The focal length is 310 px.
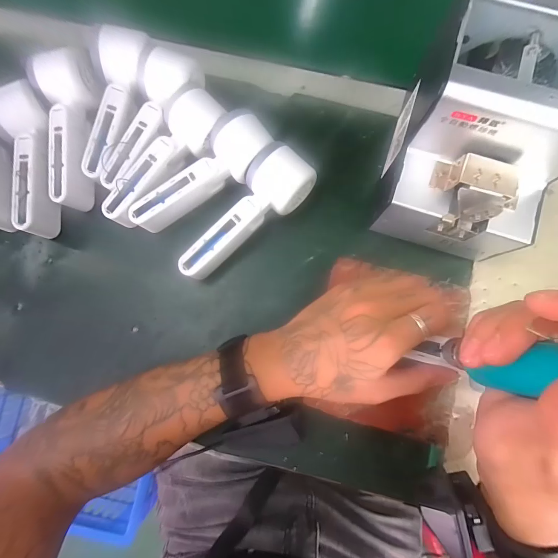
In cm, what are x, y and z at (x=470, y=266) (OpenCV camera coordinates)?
(20.7, -1.3, 33.5)

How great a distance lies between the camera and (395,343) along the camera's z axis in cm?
21.5

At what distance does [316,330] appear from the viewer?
0.243 meters

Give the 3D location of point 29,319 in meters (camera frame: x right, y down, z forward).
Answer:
(-0.261, 0.042, 0.324)

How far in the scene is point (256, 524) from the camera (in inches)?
15.15

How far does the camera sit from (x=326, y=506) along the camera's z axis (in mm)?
411

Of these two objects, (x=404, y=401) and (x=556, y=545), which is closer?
(x=556, y=545)

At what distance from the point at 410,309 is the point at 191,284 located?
22.6 cm

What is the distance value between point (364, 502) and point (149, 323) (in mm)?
365

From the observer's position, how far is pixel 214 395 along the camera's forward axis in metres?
0.249

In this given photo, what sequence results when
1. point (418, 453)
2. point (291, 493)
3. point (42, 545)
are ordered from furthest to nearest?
point (291, 493)
point (418, 453)
point (42, 545)

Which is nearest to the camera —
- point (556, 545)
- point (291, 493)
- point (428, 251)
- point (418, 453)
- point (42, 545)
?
point (556, 545)

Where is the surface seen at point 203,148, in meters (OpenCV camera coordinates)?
(-0.081, -0.139, 0.330)

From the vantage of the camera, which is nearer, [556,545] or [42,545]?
[556,545]

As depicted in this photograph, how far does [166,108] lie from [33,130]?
14.0 cm

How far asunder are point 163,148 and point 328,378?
27.7cm

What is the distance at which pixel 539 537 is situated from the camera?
0.576ft

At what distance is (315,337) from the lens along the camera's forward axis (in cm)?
24.0

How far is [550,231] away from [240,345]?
35.5cm

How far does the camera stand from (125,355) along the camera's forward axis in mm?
330

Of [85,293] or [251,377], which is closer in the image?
[251,377]

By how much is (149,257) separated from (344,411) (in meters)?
0.262

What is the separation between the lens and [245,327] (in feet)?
1.106
